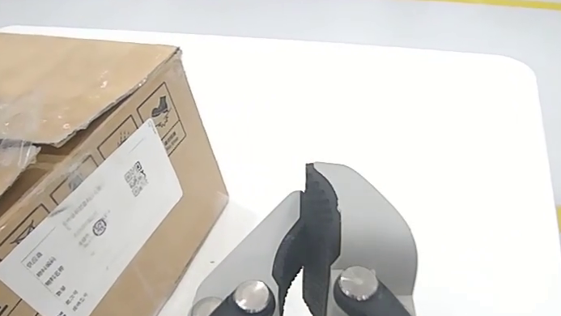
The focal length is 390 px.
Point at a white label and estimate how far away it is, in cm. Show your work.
Location: (91, 237)
Opposite edges: (30, 306), (171, 164)
Apparent span = √((171 - 30)² + (306 - 164)²) = 200 px
Actual span ≈ 12.1 cm
Distance from the camera = focal length × actual span / apparent span = 390 × 12.1 / 200 = 23.6 cm
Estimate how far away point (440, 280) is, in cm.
31.6
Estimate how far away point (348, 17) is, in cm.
192.2
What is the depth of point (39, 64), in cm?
26.6
